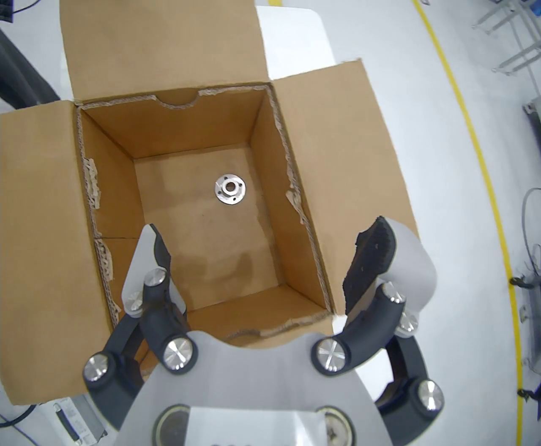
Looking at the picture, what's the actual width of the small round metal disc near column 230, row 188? 56 mm
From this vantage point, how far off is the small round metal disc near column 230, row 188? 379 mm
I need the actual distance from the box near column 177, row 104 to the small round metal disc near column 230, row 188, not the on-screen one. 161 mm
